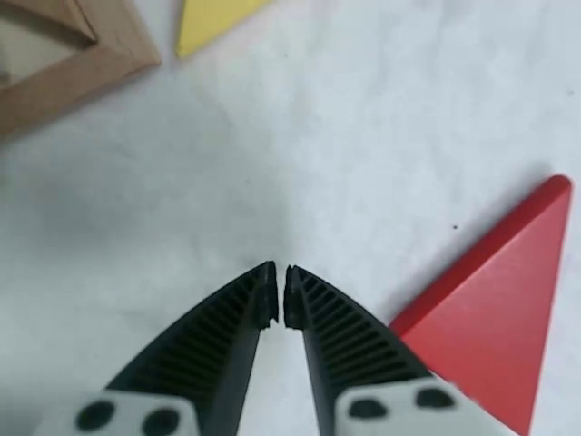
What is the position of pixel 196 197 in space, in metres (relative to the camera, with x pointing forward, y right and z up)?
(0.122, -0.031, 0.006)

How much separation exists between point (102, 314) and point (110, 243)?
27 mm

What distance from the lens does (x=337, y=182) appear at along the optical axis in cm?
12.1

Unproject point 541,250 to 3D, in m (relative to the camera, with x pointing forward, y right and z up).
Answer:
(0.120, 0.071, -0.009)

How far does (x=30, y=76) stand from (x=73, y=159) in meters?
0.024

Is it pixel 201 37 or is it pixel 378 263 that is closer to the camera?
pixel 201 37

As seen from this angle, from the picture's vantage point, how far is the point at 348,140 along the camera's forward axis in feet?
0.382

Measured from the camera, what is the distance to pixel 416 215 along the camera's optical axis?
0.124m

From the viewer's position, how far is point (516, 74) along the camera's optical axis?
110 millimetres

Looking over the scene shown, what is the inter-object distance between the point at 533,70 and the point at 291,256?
8.5 cm

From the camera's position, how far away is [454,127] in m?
0.115

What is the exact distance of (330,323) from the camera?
3.86 inches

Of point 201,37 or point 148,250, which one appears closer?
point 201,37

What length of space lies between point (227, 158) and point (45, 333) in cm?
9.0

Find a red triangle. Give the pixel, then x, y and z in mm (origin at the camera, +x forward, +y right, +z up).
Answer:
[496, 310], at (129, 62, -29)

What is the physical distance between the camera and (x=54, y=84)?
109mm

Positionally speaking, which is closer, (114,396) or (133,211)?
(114,396)

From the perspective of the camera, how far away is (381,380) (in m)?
0.082
